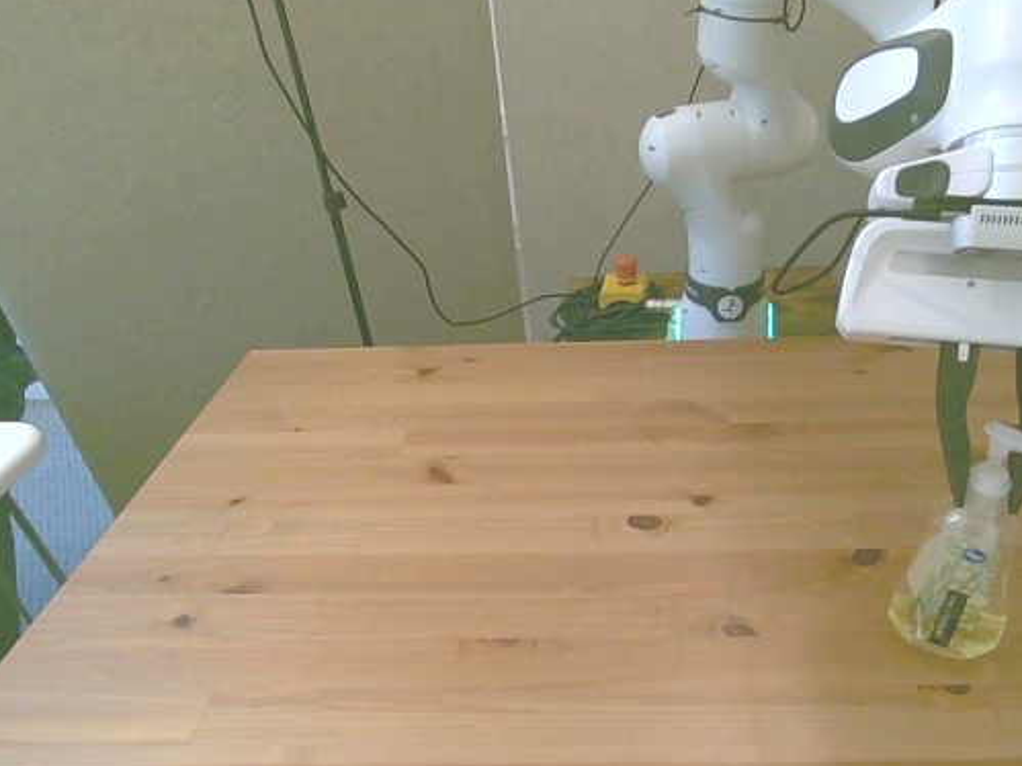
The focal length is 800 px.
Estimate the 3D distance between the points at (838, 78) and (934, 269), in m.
0.17
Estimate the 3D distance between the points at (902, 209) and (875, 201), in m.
0.02
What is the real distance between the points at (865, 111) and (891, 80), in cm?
2.5
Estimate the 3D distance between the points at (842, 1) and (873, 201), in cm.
28.8
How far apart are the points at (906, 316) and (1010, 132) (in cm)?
12.0
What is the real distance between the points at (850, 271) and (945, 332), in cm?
6.8
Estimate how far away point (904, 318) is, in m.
0.50
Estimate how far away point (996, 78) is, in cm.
48.3
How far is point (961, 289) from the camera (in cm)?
49.2
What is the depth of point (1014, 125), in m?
0.47
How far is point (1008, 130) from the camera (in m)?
0.47
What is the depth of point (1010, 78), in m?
0.48
